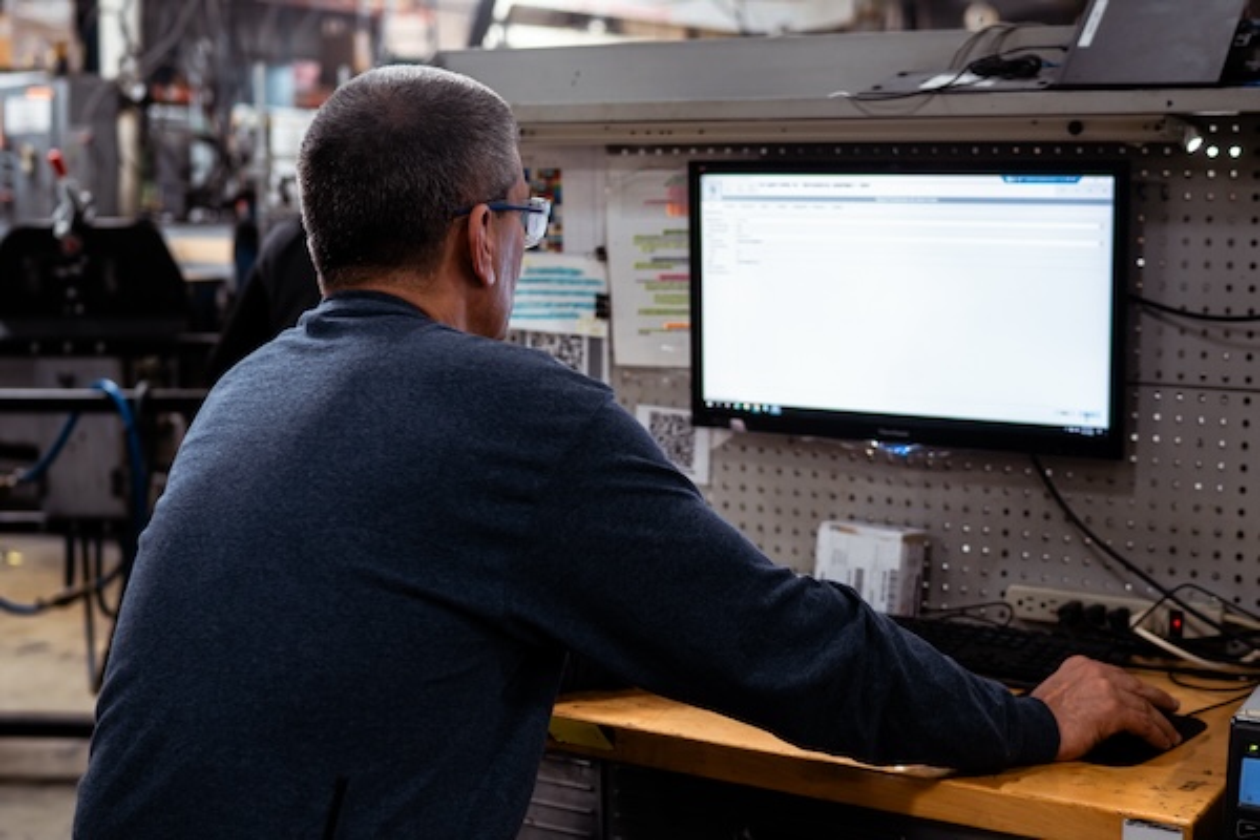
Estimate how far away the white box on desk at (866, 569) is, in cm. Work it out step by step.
Opposite edges: (813, 566), (927, 566)
Actual size ~ 14.9 cm
Apparent size = 927 - 813 = 114 px
Focal length ~ 1570 px
Distance = focal length * actual size / apparent size = 1570 * 14.9 / 114 = 205.2 cm
